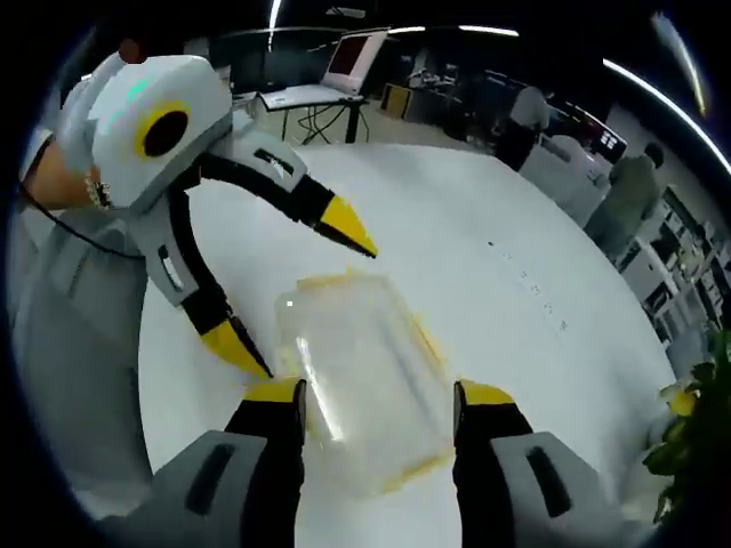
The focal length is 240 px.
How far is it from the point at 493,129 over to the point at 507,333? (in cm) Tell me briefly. It's about 509.5 cm.
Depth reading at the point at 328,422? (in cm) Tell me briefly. Looks like 19.2 cm.
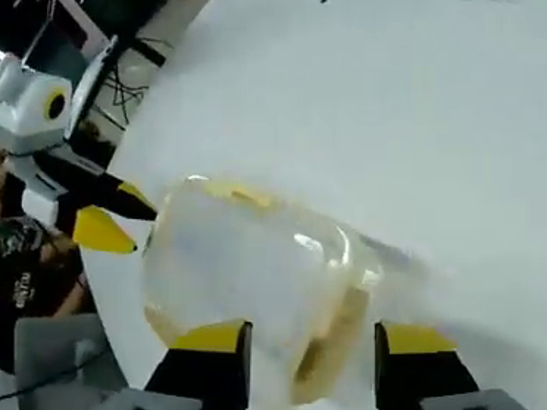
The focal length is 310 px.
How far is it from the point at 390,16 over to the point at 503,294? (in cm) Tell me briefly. It's about 27.0 cm.
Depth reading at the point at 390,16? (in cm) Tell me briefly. Looks like 25.4 cm.
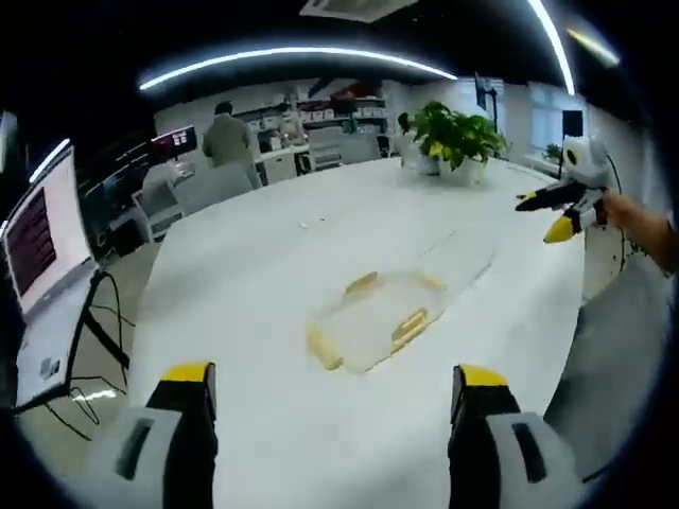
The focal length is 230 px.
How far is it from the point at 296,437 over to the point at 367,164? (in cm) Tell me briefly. It's about 122.0 cm.
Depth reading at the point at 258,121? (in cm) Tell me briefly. Looks like 427.8 cm.
